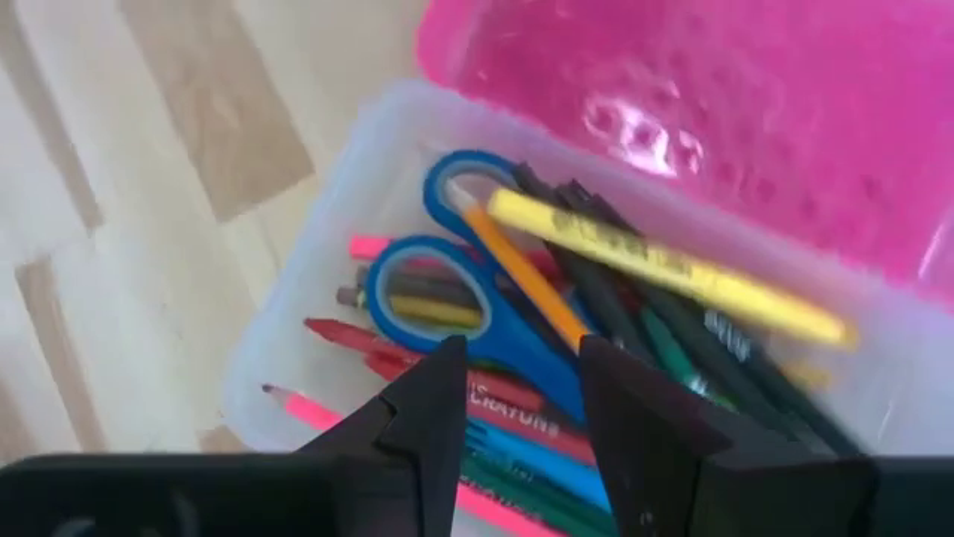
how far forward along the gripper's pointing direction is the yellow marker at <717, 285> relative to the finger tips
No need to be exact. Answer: 5 cm.
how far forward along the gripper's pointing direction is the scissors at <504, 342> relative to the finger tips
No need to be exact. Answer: 5 cm.
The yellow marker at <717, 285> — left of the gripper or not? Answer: No.
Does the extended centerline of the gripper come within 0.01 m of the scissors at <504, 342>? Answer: No.
